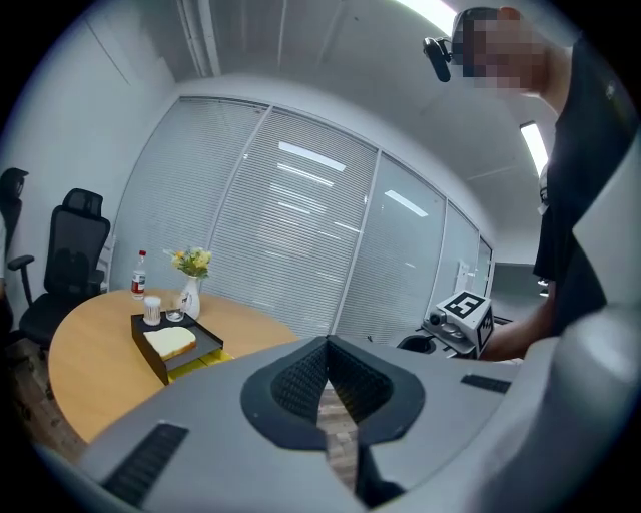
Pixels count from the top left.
how far away is point (385, 296) from the camera in this shot
I need it in millimeters. A rough figure will do. Digits only. Answer: 1317
Point (233, 301) is how far from the camera (millimeters)? A rough figure will do. Digits only. Answer: 944
How far back from the lens is point (293, 241) (millimeters)? A rough figure will do. Digits only. Answer: 1093
So is point (316, 246) further from the camera than 900 mm, would you say? Answer: Yep
